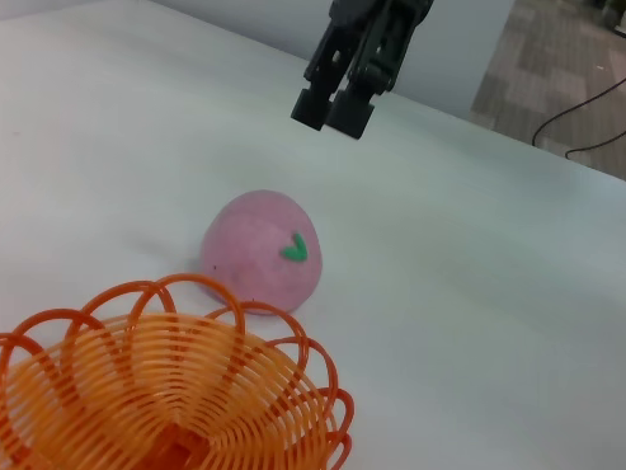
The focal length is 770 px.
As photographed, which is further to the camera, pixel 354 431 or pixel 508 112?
pixel 508 112

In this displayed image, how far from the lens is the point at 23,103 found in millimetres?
514

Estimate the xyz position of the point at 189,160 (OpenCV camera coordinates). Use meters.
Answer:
(-0.080, -0.048, 0.506)

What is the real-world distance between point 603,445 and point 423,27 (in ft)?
1.63

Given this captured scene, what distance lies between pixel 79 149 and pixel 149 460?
26.1cm

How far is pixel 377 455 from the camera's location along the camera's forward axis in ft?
1.02

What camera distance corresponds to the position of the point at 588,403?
383mm

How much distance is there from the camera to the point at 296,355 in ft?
1.17

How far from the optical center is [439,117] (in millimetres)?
733

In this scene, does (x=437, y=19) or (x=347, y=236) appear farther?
(x=437, y=19)

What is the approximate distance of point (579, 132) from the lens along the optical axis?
105.67 inches

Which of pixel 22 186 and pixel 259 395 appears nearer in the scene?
pixel 259 395

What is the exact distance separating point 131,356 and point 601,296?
0.32 meters

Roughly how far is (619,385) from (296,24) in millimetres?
511

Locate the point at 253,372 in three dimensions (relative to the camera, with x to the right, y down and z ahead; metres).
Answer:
(-0.023, 0.054, 0.301)

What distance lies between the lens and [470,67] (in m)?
0.75

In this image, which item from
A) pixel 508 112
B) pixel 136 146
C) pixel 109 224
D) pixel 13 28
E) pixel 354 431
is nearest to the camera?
pixel 354 431

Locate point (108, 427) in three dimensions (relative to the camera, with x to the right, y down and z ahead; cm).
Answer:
(-7.0, 6.6, 27.0)

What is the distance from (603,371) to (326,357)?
7.62 inches

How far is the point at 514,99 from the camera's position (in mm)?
2768

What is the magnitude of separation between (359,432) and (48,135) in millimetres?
283

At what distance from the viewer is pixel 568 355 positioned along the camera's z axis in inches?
16.44

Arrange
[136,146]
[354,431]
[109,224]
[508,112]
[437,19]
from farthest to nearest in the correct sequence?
1. [508,112]
2. [437,19]
3. [136,146]
4. [109,224]
5. [354,431]
